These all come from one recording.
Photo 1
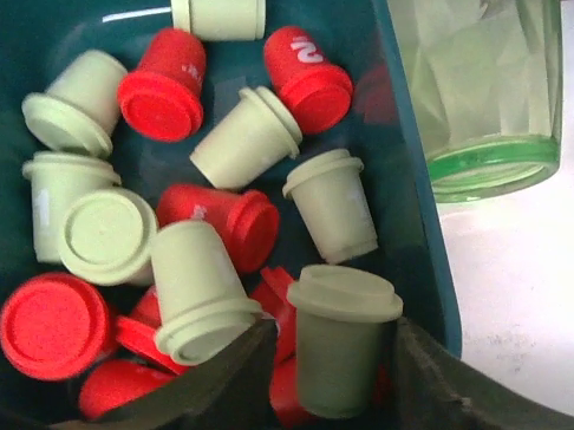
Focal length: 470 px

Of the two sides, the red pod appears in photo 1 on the left.
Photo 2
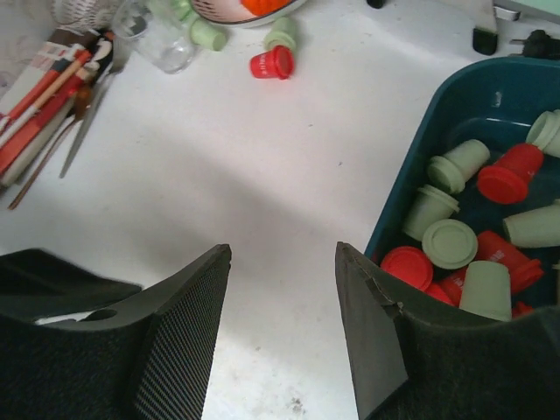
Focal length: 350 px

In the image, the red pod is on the right.
